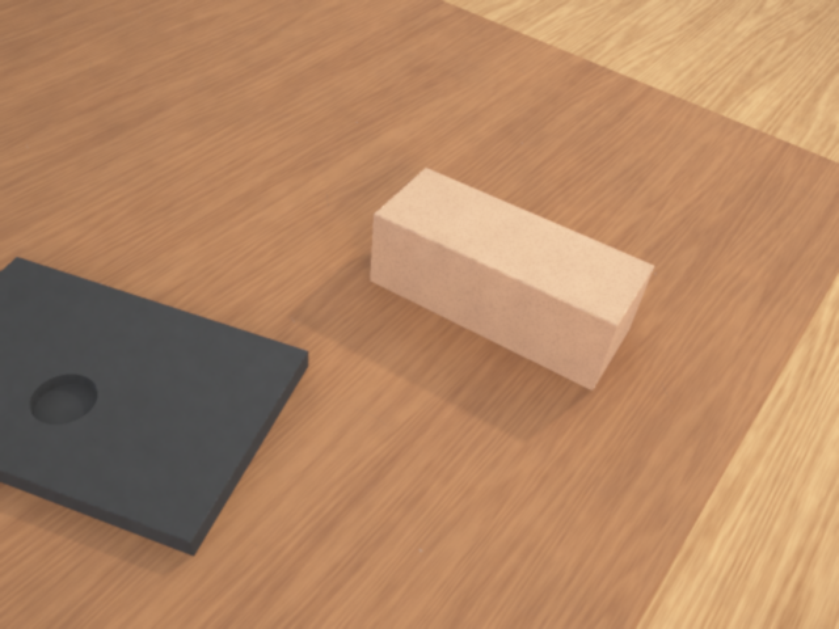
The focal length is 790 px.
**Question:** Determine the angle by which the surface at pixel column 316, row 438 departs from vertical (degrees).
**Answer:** 90 deg

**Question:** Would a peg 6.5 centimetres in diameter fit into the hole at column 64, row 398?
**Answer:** No

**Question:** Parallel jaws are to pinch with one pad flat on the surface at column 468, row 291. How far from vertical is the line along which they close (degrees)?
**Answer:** 90 deg

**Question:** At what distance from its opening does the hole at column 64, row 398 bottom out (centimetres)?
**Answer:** 0.8 centimetres

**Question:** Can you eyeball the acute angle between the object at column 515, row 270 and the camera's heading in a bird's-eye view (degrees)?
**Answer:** 63 deg

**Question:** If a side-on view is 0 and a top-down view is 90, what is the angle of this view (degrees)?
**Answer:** 45 deg

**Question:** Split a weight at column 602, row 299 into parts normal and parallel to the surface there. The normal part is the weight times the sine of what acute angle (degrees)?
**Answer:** 90 deg

